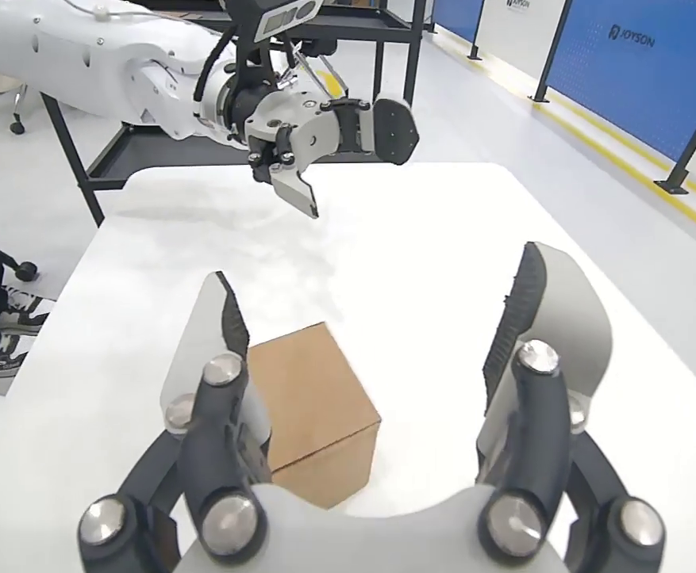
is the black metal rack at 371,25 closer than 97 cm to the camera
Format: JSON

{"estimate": true}

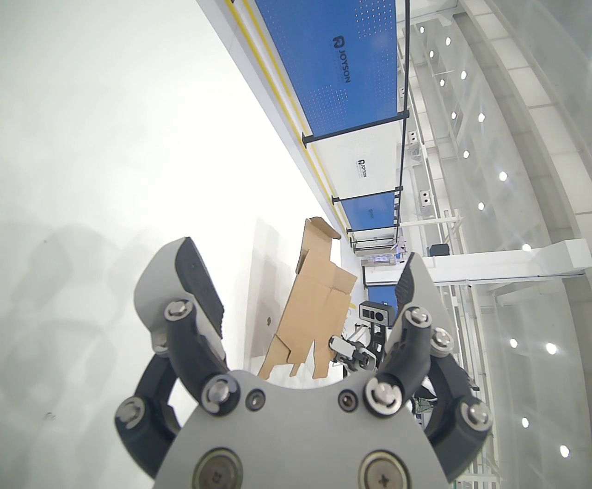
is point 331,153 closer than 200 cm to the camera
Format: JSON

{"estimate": false}

